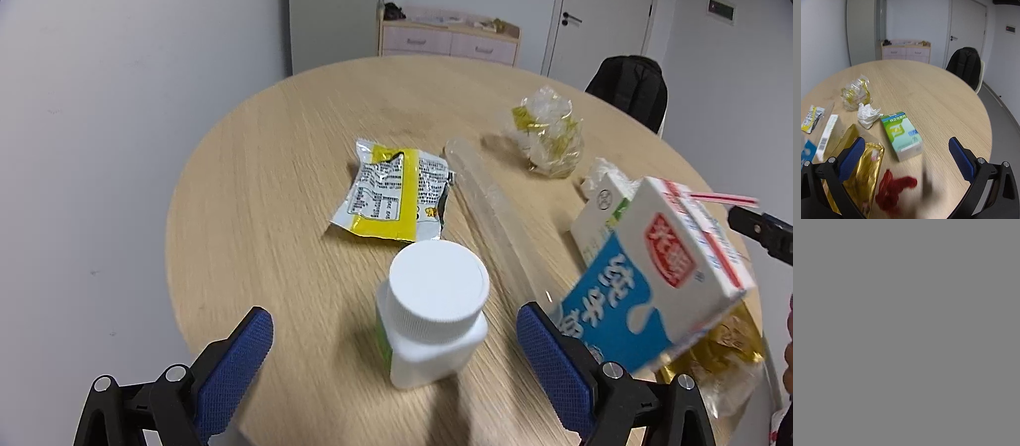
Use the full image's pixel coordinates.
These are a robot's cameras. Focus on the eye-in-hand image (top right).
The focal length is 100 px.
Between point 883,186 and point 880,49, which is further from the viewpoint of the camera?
point 880,49

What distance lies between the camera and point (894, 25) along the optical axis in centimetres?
151.0

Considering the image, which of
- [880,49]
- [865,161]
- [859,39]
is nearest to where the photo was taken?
[865,161]

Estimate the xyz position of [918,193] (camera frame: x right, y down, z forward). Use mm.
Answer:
(15, 139, 130)

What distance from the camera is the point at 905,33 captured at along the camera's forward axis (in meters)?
1.63

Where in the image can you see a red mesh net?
[895,190]

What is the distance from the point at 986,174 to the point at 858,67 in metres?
0.71

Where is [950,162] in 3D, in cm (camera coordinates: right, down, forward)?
(7.8, 10.2, 17.4)

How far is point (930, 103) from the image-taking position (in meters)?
0.31

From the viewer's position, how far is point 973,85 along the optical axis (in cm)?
90.8

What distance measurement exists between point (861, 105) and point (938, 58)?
7.251ft

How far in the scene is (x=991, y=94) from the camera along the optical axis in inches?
74.56

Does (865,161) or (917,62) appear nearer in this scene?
(865,161)

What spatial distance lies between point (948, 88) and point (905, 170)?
1.079ft

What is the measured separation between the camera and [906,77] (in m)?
0.44

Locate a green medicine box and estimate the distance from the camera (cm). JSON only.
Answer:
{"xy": [902, 135], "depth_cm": 16.6}

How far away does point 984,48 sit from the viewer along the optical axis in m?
1.71

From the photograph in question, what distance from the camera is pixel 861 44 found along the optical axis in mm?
1032

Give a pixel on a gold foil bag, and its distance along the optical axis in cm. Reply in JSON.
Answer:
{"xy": [864, 173], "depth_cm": 14.2}

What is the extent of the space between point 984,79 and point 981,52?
2.504 feet
